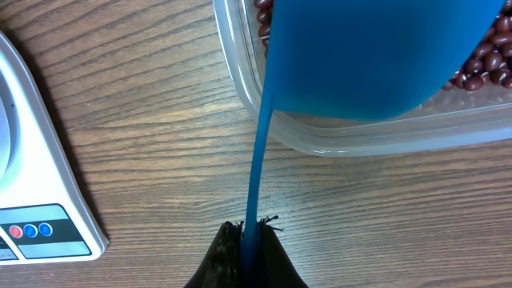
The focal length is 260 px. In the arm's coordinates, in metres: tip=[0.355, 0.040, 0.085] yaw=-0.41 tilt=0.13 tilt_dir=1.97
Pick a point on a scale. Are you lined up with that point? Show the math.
Scale: pixel (50, 232)
Going straight down, the gripper lands at: (253, 238)
Gap right in the picture ~ -0.171 m
Gap up in the picture ~ -0.072 m, after correcting for the viewing angle (in raw pixels, the point is above the landing spot)
Picture right, in the arm's axes = (cos(yaw), sin(yaw)) = (cos(-0.41), sin(-0.41)) = (0.917, -0.399)
Picture up, in the arm's axes = (-sin(yaw), cos(yaw)) = (0.399, 0.917)
Move = gap right * picture right + gap up * picture up = -0.171 * (0.917, -0.399) + (-0.072) * (0.399, 0.917) = (-0.186, 0.002) m
Goal = tip + move = (0.355, 0.040) + (-0.186, 0.002) = (0.169, 0.042) m
Length of the move = sqrt((-0.186)**2 + 0.002**2) = 0.186 m
Lined up (within 0.02 m)? 0.186 >= 0.02, so no
